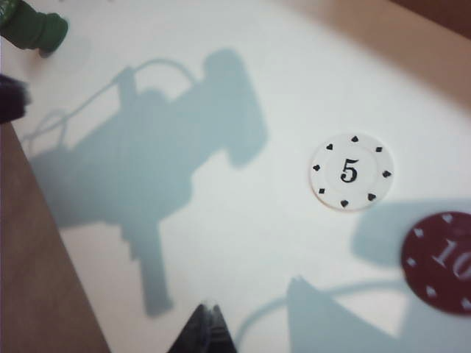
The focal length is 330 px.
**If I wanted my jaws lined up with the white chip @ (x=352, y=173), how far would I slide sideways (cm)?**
6.2 centimeters right

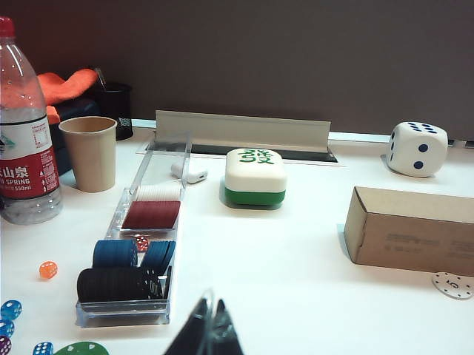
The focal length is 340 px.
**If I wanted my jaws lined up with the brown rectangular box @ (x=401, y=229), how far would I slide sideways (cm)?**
17.4 centimeters right

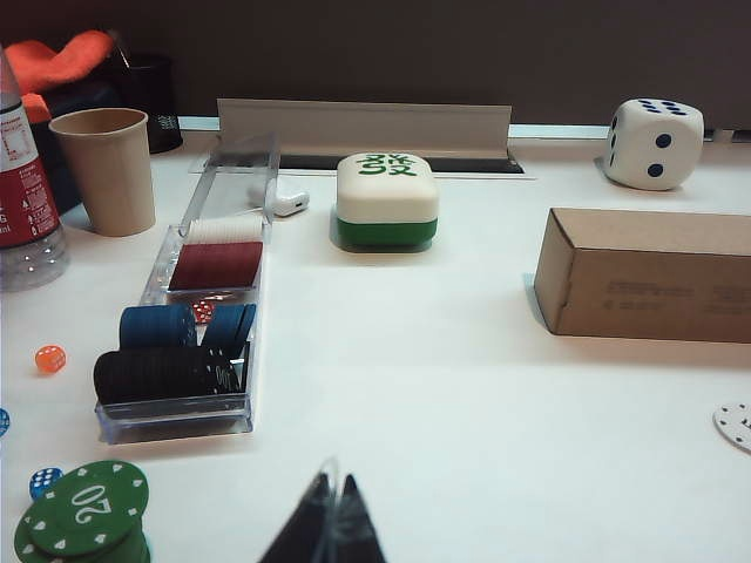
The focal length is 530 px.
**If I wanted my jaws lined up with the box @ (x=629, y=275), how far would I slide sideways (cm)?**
16.5 centimeters right

